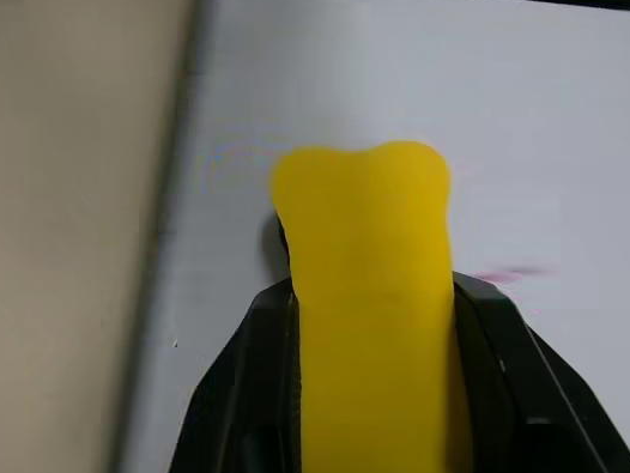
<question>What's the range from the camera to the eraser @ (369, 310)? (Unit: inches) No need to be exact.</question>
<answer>The eraser @ (369, 310) sits about 3 in away.</answer>
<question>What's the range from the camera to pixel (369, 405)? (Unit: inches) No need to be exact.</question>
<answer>Pixel (369, 405) sits about 3 in away.</answer>
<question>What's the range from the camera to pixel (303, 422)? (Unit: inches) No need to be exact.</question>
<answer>Pixel (303, 422) sits about 3 in away.</answer>
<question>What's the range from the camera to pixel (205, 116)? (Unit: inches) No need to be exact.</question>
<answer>Pixel (205, 116) sits about 5 in away.</answer>
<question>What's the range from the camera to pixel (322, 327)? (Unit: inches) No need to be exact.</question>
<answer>Pixel (322, 327) sits about 3 in away.</answer>
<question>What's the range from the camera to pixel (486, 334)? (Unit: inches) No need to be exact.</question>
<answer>Pixel (486, 334) sits about 3 in away.</answer>
